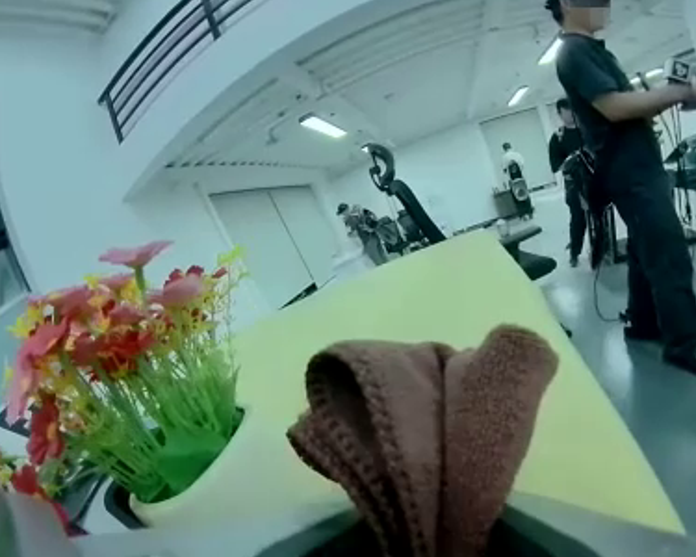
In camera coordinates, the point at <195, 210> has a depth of 3.76 m.
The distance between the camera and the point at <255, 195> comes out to 5.12 m.
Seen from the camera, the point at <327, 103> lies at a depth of 3.73 m.
